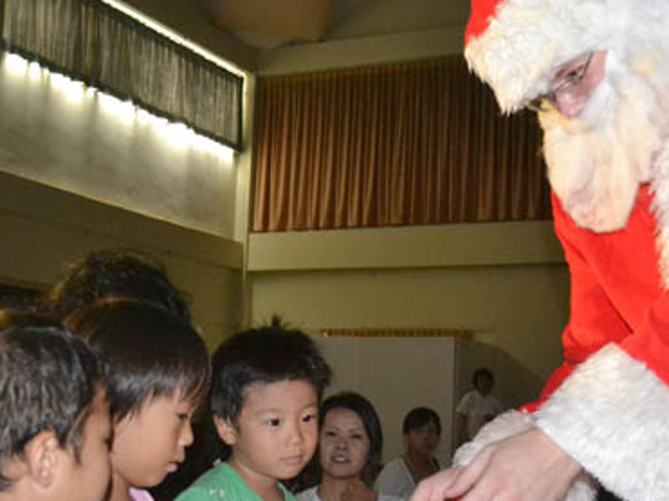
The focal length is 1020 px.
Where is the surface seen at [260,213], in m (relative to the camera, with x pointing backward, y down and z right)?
(-11.60, -0.41, -0.83)

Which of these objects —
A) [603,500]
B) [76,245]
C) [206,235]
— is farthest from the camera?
[206,235]

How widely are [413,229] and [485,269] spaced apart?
34.6 inches

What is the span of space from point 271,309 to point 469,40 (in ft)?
32.6

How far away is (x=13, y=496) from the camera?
1.31 metres

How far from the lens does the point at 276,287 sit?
1153 cm

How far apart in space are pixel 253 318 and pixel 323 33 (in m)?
3.26

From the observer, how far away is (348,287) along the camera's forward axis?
11224mm

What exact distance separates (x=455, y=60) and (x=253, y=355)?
351 inches

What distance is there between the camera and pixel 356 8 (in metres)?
11.4

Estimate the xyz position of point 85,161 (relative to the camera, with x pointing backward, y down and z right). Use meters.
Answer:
(-9.54, -0.82, -2.29)

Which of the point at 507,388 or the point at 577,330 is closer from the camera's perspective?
the point at 577,330

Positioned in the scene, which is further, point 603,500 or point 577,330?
point 603,500

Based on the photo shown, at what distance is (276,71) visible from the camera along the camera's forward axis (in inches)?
458

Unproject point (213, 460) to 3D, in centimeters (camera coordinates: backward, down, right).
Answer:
(-314, 65, -37)

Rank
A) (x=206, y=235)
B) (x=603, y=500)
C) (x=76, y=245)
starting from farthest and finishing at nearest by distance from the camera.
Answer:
(x=206, y=235), (x=76, y=245), (x=603, y=500)

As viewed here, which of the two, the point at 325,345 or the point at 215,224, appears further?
the point at 215,224

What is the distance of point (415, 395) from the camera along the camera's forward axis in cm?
912

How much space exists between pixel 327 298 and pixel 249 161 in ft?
5.96

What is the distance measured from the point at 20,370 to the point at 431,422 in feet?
17.1

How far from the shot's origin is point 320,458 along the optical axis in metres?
3.63

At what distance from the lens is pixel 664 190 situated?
1.49 meters

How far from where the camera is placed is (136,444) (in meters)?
1.69
